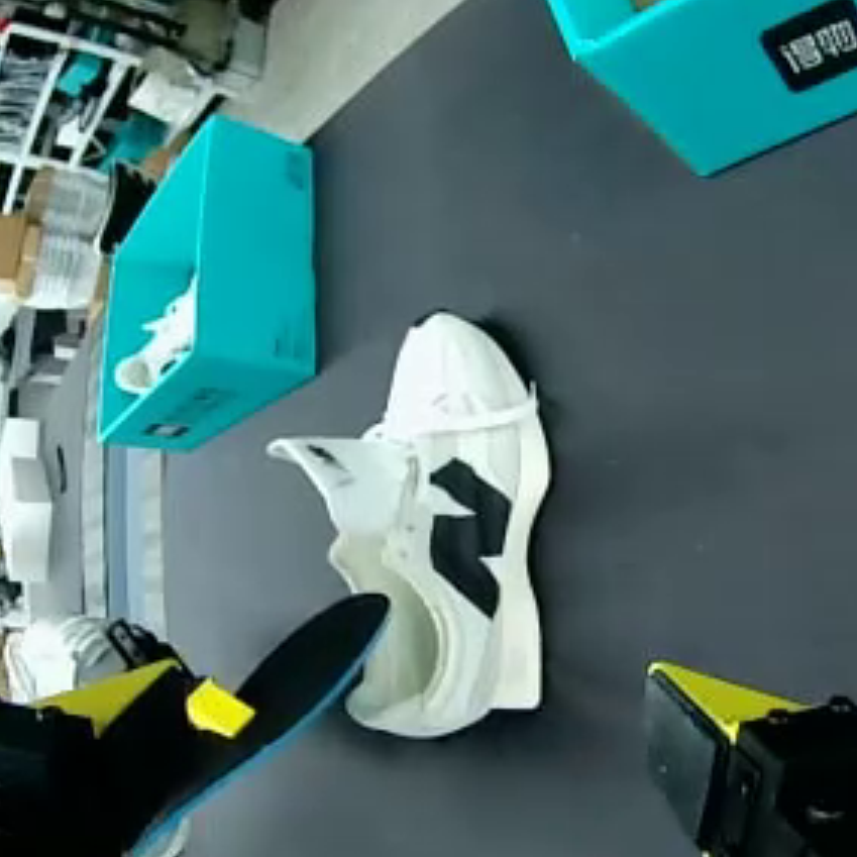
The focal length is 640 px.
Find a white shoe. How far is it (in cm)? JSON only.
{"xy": [431, 498], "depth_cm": 38.8}
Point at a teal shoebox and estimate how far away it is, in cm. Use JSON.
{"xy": [225, 228], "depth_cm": 60.3}
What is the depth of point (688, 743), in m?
0.087
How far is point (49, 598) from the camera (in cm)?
180.8
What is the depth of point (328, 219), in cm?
66.3
